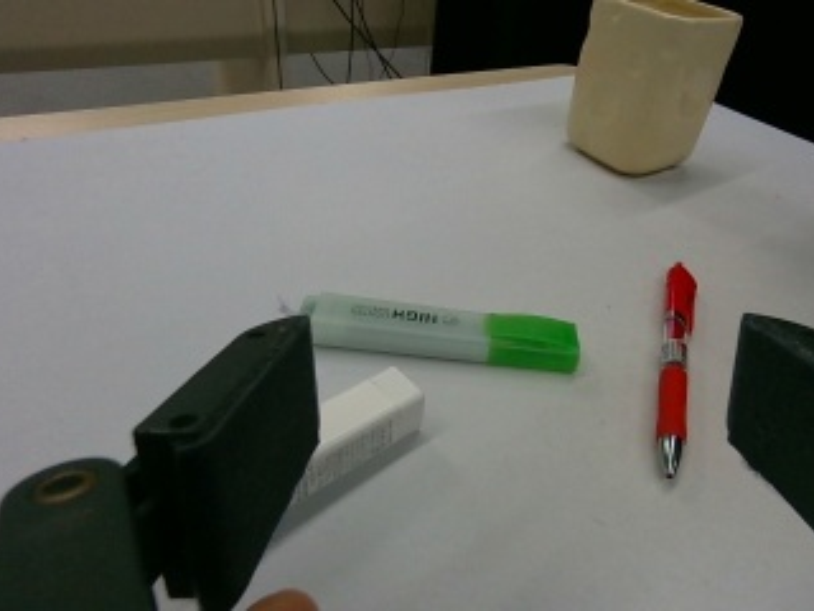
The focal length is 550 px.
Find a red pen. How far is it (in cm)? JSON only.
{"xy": [680, 286], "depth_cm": 29.1}
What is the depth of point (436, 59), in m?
1.73
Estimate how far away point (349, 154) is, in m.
0.39
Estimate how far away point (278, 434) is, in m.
0.08
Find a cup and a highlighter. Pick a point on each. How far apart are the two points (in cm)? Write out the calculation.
Cup: at (657, 44), depth ≈ 35.7 cm
Highlighter: at (510, 339), depth ≈ 23.7 cm
Difference across the image ≈ 21.1 cm
Depth difference = 35.7 - 23.7 = 12.0 cm
Straight-line distance = sqrt(difference across the image^2 + depth difference^2) = sqrt(21.1^2 + 12.0^2) = 24.3 cm
